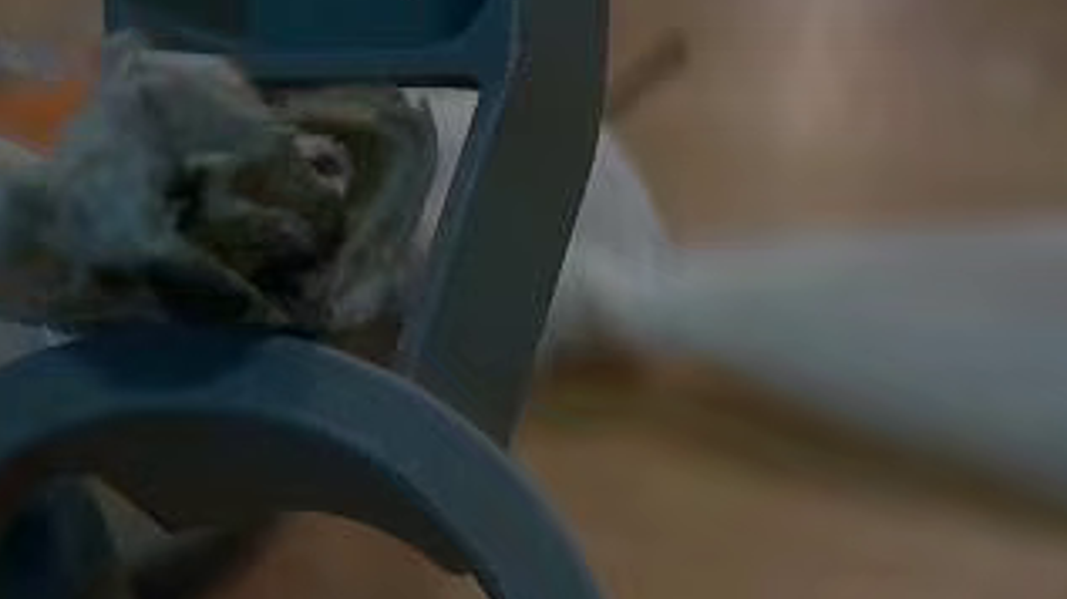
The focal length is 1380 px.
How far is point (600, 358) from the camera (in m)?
0.222
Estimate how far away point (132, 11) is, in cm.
13.7
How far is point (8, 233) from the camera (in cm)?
10.1
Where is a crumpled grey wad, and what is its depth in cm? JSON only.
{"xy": [166, 206], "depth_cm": 10.1}
